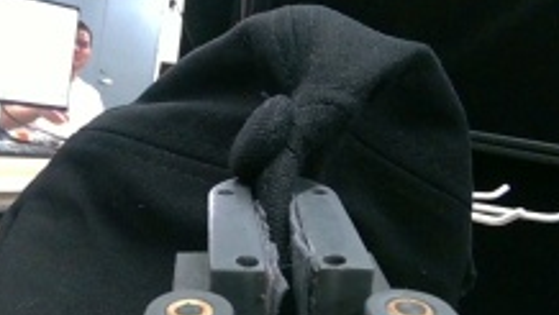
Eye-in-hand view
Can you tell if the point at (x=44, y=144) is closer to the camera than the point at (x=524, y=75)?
no

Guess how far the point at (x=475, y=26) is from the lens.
1.29 meters

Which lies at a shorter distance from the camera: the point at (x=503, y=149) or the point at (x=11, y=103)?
the point at (x=503, y=149)

